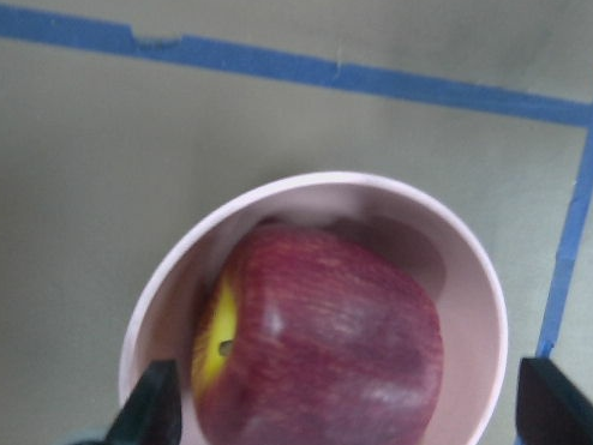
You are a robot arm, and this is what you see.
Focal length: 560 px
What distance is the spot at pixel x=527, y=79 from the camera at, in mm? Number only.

225

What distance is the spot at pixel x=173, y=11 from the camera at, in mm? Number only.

190

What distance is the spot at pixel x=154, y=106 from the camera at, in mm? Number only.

194

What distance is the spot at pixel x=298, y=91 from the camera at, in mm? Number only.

205

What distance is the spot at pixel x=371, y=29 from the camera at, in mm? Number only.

207

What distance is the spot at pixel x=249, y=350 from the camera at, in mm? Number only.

159

